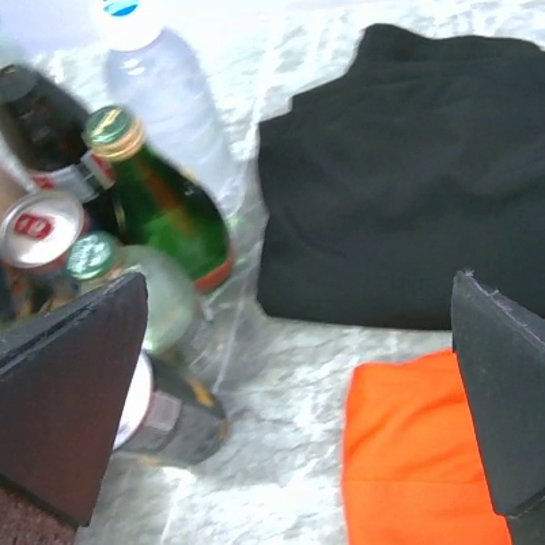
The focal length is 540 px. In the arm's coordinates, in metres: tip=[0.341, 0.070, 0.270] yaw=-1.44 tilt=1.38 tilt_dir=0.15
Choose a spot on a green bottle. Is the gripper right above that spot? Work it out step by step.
Green bottle: at (166, 214)
Spot straight below the gripper: (343, 422)
Gap right in the image ≈ -0.105 m
Gap up in the image ≈ 0.109 m
Image right, in the arm's axes = (cos(yaw), sin(yaw)) = (cos(-1.44), sin(-1.44)) = (0.130, -0.991)
Image up, in the arm's axes = (-sin(yaw), cos(yaw)) = (0.991, 0.130)
Move = gap right × image right + gap up × image up = -0.105 × (0.130, -0.991) + 0.109 × (0.991, 0.130) = (0.094, 0.118) m
Goal = tip + move = (0.341, 0.070) + (0.094, 0.118) = (0.435, 0.188) m
Distance to move = √(0.094² + 0.118²) = 0.151 m
Lined up (within 0.02 m)? 0.151 ≥ 0.02, so no
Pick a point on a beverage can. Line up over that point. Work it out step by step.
Beverage can: at (46, 220)
Spot straight below the gripper: (343, 422)
Gap right in the image ≈ -0.170 m
Gap up in the image ≈ 0.096 m
Image right, in the arm's axes = (cos(yaw), sin(yaw)) = (cos(-1.44), sin(-1.44)) = (0.130, -0.991)
Image up, in the arm's axes = (-sin(yaw), cos(yaw)) = (0.991, 0.130)
Move = gap right × image right + gap up × image up = -0.170 × (0.130, -0.991) + 0.096 × (0.991, 0.130) = (0.073, 0.181) m
Goal = tip + move = (0.341, 0.070) + (0.073, 0.181) = (0.414, 0.251) m
Distance to move = √(0.073² + 0.181²) = 0.195 m
Lined up to begin with (within 0.02 m)? 0.195 ≥ 0.02, so no
